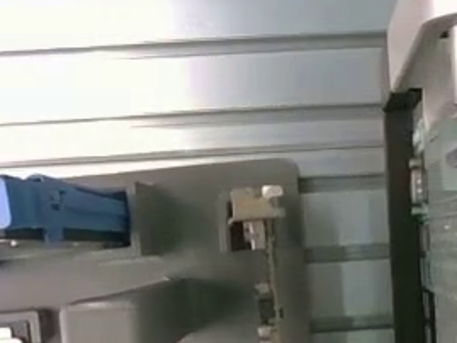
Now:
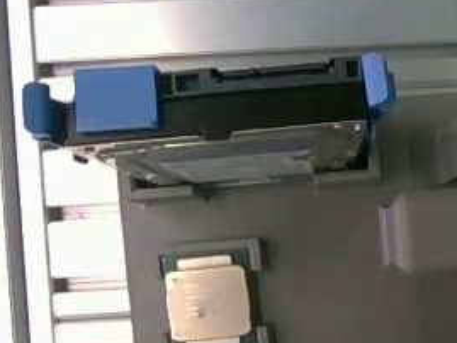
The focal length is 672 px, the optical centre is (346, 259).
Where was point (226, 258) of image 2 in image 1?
[6, 331]
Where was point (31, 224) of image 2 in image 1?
out of view
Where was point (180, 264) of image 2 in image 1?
out of view
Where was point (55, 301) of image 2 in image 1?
out of view
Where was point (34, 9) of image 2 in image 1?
out of view
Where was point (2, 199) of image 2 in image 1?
out of view
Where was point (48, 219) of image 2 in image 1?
out of view
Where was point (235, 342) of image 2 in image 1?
out of view
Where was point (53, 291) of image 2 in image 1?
out of view
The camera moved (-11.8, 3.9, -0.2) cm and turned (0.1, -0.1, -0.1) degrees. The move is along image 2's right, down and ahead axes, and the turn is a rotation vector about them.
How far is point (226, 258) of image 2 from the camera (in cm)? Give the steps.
Same point in image 1: (6, 331)
Lens distortion: small
Corrected for the turn = (6, 331) rotated by (-0.1, 0.1, 0.1) degrees = (7, 332)
Shift in x = 7 - 226 = -219 px
Pixels from centre = 7 - 346 = -339 px
Depth = (focal length * move right - pixels from centre * move ahead) / shift = (672 * (-11.8) - (-339) * (-0.2)) / (-219) = (-7929.6 - 67.8) / (-219) = -7997.4 / (-219) = 36.5 cm
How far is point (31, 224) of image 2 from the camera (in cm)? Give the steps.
Same point in image 1: out of view, so can't triangulate
Depth by eye ≈ 37.2 cm
